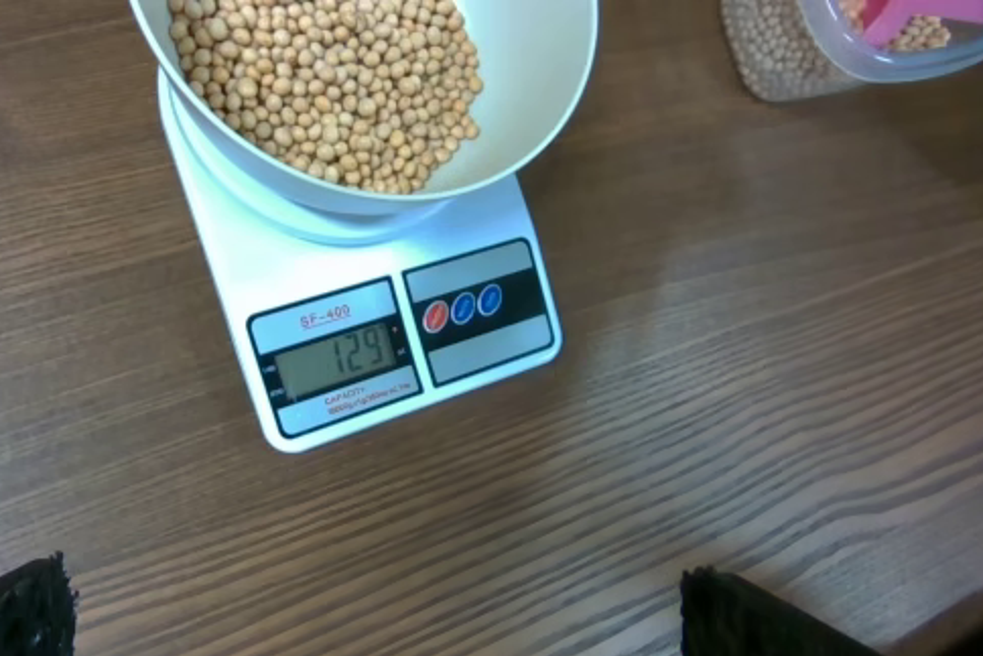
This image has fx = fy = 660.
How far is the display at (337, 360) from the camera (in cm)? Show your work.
Actual size ≈ 5.2 cm
Endpoints: (281, 379), (391, 343)
Size in the image = √((391 - 281)² + (379 - 343)²) = 116 px
Distance from the camera = focal length · actual size / size in the image = 660 · 5.2 / 116 = 29.6 cm
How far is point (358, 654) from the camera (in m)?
0.297
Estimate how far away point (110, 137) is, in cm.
29.1
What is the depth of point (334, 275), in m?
0.289
